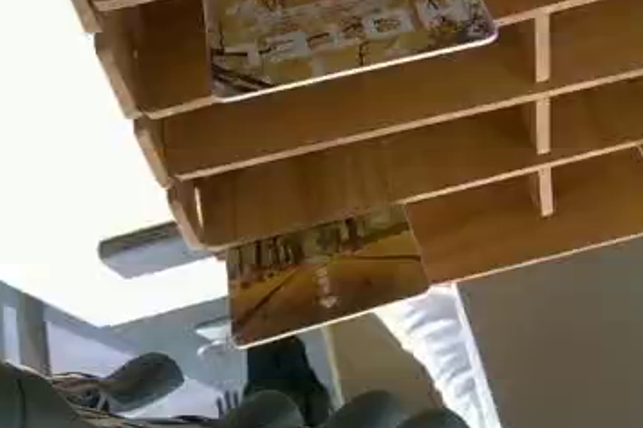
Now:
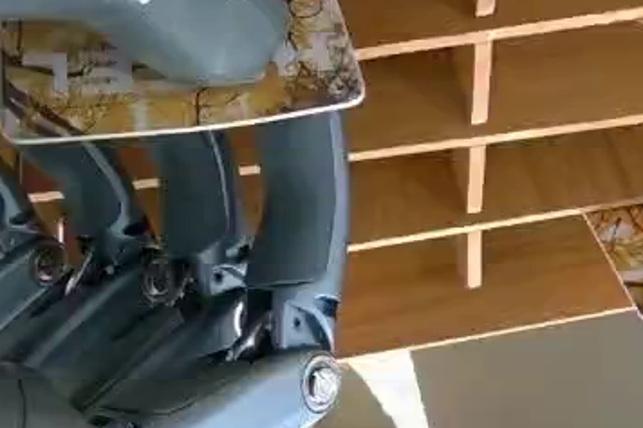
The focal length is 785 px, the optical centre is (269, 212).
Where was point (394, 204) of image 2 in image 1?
[474, 155]
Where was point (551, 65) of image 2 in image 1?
[606, 18]
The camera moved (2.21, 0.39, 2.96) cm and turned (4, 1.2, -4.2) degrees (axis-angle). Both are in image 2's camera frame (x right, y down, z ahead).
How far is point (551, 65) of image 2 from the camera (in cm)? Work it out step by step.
Same point in image 1: (606, 18)
Lens distortion: small
Corrected for the turn = (606, 18) rotated by (-4, -1.2, 4.2) degrees = (593, 101)
Disparity in x = 593 - 551 = 42 px
Pixels from centre = 593 - 269 = 324 px
Depth = (focal length · move right - pixels from centre · move ahead) / disparity = (785 · 2.21 - 324 · 2.96) / 42 = (1734.85 - 959.04) / 42 = 775.81 / 42 = 18.5 cm
